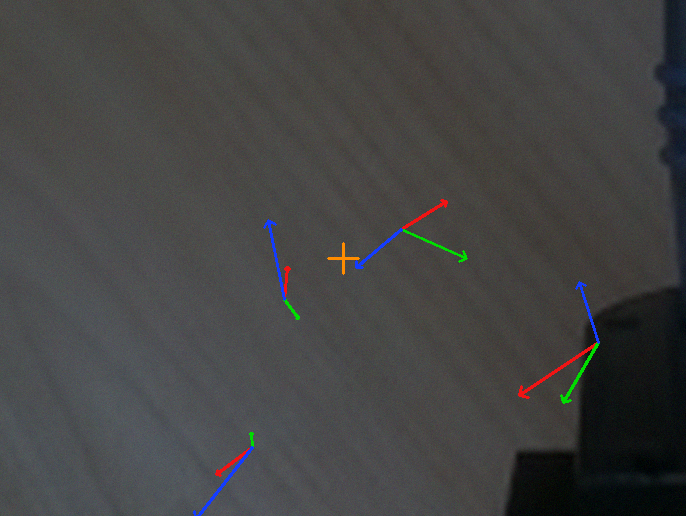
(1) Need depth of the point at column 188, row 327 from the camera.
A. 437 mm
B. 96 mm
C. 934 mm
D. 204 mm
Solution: D
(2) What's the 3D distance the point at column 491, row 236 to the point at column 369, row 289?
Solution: 22 mm
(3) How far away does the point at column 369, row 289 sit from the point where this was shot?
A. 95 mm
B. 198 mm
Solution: B
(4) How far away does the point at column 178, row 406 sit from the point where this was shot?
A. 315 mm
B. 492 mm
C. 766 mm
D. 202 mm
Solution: D
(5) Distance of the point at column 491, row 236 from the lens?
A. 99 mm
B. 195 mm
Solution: B
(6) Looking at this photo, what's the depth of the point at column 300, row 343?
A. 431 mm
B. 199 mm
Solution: B
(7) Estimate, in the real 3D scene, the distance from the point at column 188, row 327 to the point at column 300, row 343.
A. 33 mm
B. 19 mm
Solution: B
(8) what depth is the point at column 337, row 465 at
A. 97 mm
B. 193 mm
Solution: B
